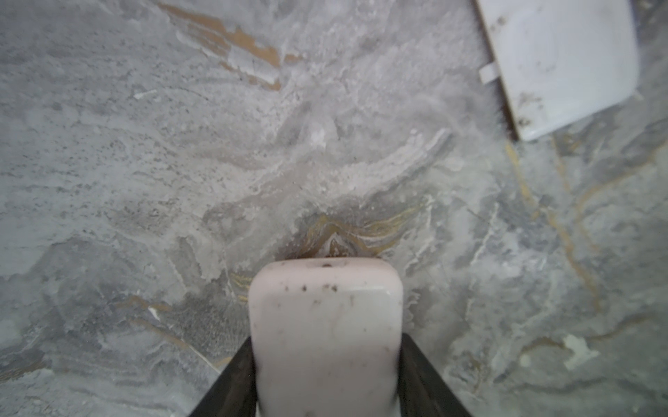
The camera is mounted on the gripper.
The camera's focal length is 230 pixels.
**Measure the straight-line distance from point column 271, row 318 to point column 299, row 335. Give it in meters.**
0.010 meters.

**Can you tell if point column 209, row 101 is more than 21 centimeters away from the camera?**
Nope.

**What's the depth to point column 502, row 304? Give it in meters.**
0.090 meters.

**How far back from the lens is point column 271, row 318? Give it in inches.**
3.0 inches.

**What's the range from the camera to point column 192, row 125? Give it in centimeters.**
9.1 centimeters.

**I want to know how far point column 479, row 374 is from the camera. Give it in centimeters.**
9.6 centimeters.

